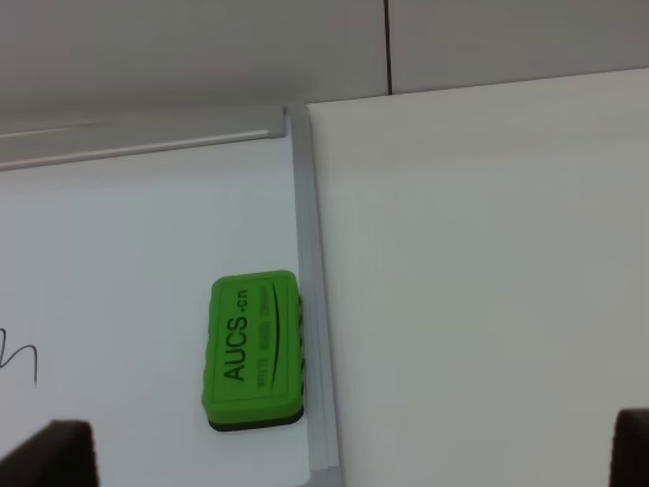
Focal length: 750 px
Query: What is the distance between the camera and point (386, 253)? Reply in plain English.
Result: Seen from the camera, point (386, 253) lies at a depth of 21.2 inches.
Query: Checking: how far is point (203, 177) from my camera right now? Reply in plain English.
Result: The camera sees point (203, 177) at a depth of 24.3 inches.
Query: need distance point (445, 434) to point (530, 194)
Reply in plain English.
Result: The real-world distance between point (445, 434) and point (530, 194) is approximately 8.6 inches.
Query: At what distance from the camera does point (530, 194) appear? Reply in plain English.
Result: The camera sees point (530, 194) at a depth of 22.4 inches.
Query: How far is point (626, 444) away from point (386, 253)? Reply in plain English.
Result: From point (626, 444) to point (386, 253) it is 16.7 inches.
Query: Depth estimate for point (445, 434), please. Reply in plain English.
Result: From the lens, point (445, 434) is about 16.9 inches away.
